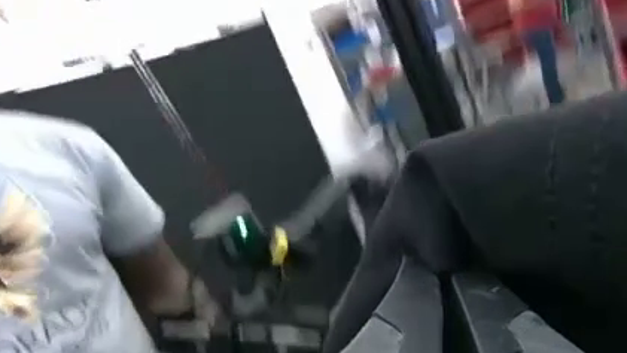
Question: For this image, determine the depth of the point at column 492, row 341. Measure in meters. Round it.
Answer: 0.06 meters

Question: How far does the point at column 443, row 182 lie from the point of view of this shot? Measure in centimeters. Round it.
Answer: 10 centimeters

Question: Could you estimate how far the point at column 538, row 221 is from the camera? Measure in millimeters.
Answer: 88 millimeters

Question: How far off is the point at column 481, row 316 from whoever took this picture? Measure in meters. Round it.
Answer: 0.07 meters

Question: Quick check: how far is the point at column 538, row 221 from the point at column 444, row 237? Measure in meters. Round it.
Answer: 0.02 meters

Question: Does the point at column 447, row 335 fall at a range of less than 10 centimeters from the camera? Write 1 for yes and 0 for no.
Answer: 1

